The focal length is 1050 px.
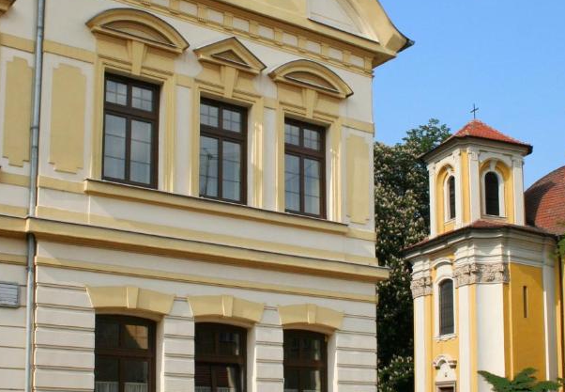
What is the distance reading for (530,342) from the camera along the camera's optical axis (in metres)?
41.6

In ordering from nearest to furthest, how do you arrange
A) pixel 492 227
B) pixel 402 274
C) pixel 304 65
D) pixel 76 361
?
pixel 76 361
pixel 304 65
pixel 492 227
pixel 402 274

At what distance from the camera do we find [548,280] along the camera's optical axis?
42980mm

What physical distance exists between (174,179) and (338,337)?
444 centimetres

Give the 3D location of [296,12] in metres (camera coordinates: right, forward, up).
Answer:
(0.26, 19.93, 3.47)

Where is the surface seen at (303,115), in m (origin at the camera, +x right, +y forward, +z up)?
(0.40, 19.80, 1.52)

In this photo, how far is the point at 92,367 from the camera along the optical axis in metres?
16.2

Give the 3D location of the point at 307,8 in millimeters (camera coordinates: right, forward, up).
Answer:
(480, 20233, 3599)

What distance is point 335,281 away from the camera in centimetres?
1960

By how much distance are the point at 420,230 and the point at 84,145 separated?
3591 cm

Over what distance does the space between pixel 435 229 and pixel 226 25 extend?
27.9m

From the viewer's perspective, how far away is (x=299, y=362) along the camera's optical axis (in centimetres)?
1915

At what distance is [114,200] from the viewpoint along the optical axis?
17013 millimetres

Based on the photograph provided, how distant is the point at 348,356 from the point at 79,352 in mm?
5542

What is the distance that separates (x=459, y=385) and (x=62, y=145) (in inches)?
1113

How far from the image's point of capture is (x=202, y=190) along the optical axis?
1824 cm

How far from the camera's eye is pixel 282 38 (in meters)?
19.7

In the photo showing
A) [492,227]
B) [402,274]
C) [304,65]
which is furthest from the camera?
[402,274]

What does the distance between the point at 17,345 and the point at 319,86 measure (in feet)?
25.2

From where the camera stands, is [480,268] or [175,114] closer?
[175,114]

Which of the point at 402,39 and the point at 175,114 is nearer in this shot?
the point at 175,114

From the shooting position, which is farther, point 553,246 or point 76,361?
point 553,246

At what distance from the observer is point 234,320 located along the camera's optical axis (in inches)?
714
